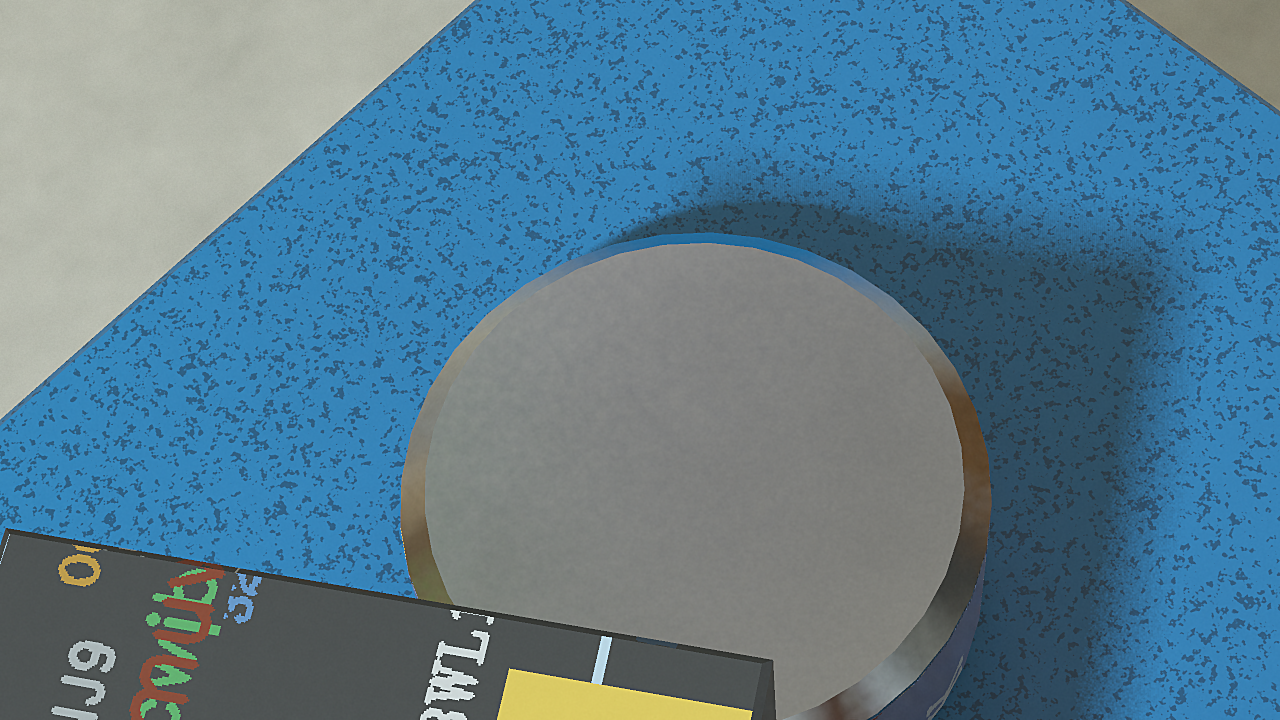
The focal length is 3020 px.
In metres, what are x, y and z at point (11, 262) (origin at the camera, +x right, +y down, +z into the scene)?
(-0.312, -0.048, 1.500)

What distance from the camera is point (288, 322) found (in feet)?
1.591

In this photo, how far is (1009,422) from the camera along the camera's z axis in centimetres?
46.9

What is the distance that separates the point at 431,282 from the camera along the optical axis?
1.597ft

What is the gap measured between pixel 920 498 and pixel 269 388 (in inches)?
4.45

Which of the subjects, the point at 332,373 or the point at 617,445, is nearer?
the point at 617,445

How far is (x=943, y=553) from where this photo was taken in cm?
42.2

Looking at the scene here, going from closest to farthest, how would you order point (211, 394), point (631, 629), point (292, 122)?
point (631, 629), point (211, 394), point (292, 122)

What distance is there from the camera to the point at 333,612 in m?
0.258

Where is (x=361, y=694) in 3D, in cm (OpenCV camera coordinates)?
(-2.4, 2.8, 25.5)

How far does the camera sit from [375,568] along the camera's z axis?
1.524 ft

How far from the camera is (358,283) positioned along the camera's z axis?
1.599ft

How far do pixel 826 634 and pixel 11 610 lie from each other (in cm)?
17.8

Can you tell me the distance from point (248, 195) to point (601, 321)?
1.087 meters

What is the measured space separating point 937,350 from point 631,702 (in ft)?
0.639

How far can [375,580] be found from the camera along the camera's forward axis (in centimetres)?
46.4

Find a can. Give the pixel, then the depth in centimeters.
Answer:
[713, 470], 43.0 centimeters

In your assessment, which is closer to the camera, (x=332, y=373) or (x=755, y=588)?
(x=755, y=588)
